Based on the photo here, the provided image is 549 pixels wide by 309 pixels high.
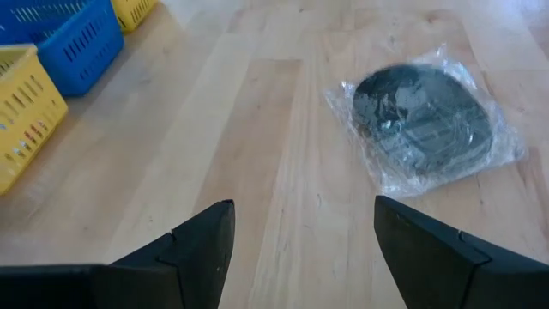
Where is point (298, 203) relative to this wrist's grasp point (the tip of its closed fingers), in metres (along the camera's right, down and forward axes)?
(0.003, 0.009, 0.061)

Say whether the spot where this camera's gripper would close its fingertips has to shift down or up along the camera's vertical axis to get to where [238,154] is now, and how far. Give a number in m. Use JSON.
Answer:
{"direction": "up", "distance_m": 0.022}

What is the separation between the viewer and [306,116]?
215mm

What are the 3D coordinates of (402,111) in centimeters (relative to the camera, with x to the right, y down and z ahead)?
(8.9, -3.3, 19.5)

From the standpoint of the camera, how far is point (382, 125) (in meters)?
0.191

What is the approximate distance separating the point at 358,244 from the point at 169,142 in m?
0.157

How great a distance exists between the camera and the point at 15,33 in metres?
0.321

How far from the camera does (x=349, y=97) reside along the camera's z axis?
0.221 metres

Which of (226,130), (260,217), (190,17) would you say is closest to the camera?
(260,217)

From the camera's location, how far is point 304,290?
0.141 metres

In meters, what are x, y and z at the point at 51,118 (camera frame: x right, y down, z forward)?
(-0.194, -0.035, 0.236)

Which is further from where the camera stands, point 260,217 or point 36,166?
point 36,166

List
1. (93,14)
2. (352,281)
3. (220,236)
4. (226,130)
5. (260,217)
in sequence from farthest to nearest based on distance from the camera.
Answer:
(93,14), (226,130), (260,217), (352,281), (220,236)

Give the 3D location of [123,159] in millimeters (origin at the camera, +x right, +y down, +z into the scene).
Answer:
(-119, 1, 214)

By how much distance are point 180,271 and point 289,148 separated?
144 mm

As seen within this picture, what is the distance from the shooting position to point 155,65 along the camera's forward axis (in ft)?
0.949

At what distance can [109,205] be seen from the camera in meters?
0.189

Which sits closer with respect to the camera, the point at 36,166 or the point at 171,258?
the point at 171,258

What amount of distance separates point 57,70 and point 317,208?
251 millimetres

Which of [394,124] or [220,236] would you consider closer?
[220,236]

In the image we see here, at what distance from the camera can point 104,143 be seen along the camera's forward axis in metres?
0.227

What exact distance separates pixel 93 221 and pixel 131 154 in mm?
55

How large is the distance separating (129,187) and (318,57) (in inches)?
7.67

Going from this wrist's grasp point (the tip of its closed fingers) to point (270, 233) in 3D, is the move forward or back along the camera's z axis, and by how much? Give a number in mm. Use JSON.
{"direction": "forward", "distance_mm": 52}

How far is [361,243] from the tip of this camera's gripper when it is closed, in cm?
6.2

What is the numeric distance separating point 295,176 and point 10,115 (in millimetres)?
213

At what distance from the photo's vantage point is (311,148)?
7.68 inches
